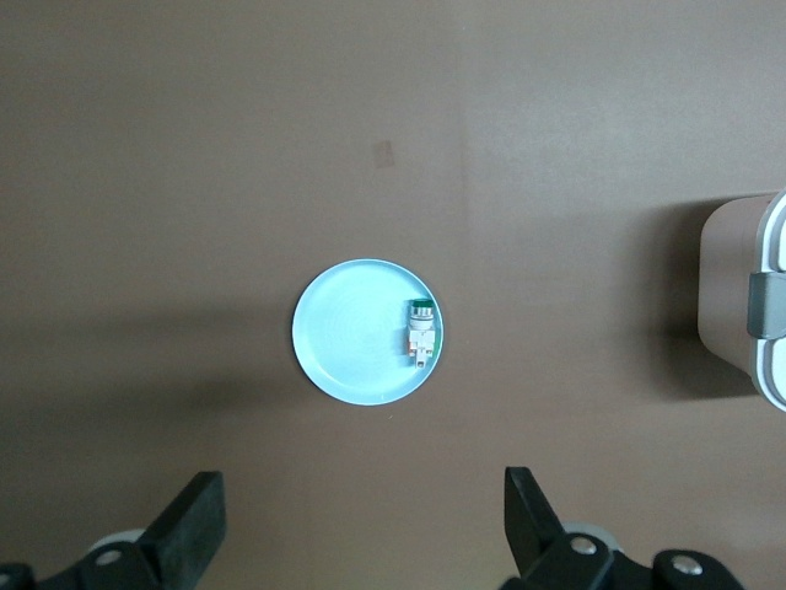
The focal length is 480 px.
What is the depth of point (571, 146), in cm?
56.5
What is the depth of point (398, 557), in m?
0.656
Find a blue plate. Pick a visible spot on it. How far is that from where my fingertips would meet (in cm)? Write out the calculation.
Where the fingertips would meet: pixel (367, 480), depth ≈ 16.4 cm
Blue plate: pixel (353, 310), depth ≈ 59.2 cm
Ahead = object depth − fingertip depth = 59.2 − 16.4 = 42.8 cm
Right of the fingertips ≈ -4.4 cm
Down from the fingertips ≈ -5.0 cm
Straight-line distance = √(ahead² + right² + down²) = √(42.8² + (-4.4)² + (-5.0)²) = 43.3 cm
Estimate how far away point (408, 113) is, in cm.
55.6
